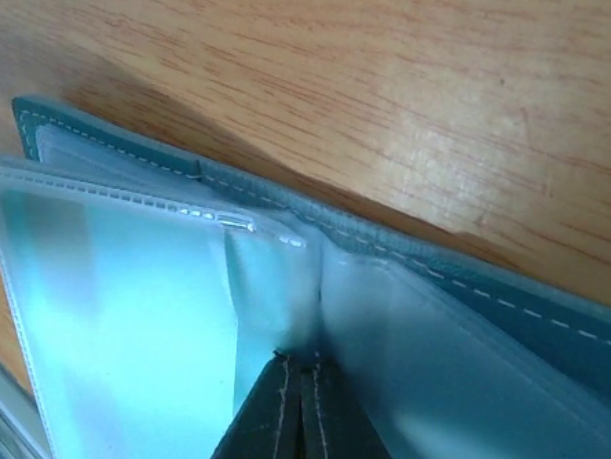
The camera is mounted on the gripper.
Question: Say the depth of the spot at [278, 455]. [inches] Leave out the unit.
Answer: 2.6

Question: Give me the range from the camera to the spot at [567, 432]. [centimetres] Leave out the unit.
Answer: 6.9

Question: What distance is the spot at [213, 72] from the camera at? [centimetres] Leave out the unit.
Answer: 8.5

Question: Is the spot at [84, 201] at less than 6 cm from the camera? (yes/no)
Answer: no

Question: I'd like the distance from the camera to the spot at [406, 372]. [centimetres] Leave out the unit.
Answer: 8.1

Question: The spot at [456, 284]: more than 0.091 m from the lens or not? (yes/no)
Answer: no

